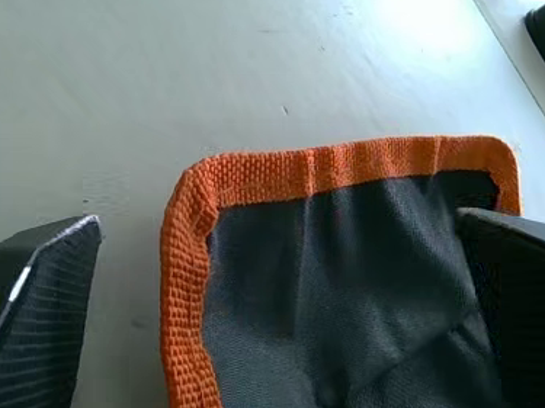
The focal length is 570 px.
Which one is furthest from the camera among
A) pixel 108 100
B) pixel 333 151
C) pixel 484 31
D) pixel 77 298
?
pixel 484 31

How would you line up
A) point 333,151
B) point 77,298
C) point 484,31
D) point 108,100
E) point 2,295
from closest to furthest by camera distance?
point 2,295 → point 77,298 → point 108,100 → point 333,151 → point 484,31

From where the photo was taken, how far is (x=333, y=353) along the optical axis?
0.12 m

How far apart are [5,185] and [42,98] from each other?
0.071ft

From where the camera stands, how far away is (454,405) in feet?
0.44

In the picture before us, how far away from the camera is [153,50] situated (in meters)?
0.13

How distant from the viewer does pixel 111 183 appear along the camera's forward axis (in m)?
0.10

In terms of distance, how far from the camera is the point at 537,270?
77mm

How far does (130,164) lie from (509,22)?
0.29 m

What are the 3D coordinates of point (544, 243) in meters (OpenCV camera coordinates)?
(0.034, 0.005, 0.076)

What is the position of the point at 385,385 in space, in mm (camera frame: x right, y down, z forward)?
(24, 39, 127)

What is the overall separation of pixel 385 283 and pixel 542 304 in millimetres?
68

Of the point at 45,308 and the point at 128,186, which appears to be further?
the point at 128,186

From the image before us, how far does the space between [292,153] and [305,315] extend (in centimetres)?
4.0

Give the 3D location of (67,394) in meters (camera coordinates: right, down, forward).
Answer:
(-0.031, 0.029, 0.085)

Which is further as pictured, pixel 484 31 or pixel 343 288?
pixel 484 31

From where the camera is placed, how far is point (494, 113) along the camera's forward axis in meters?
0.24

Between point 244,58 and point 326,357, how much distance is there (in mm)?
78

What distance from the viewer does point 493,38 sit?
0.980 ft

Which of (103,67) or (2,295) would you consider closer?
(2,295)

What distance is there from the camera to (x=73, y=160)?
0.336 ft

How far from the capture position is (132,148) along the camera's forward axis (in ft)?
0.36

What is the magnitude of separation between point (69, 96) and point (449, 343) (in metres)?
0.10
